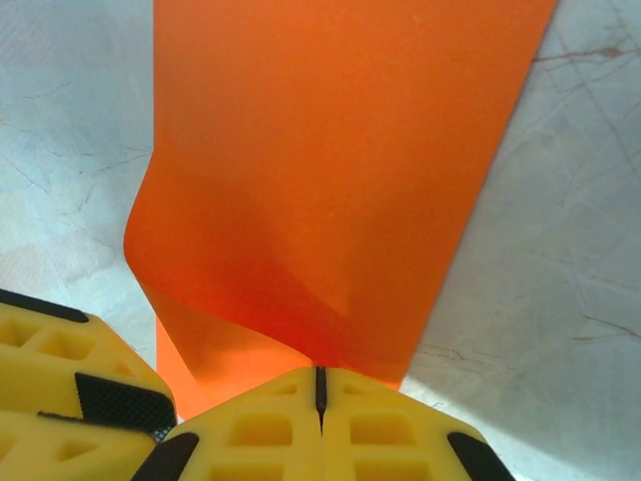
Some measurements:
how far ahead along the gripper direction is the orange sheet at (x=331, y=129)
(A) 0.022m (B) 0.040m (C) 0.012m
A

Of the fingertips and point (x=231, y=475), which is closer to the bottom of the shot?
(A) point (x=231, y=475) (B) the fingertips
A

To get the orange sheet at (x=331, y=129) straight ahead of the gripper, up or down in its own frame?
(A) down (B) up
B

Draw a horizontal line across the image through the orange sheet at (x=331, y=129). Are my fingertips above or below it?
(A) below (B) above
A

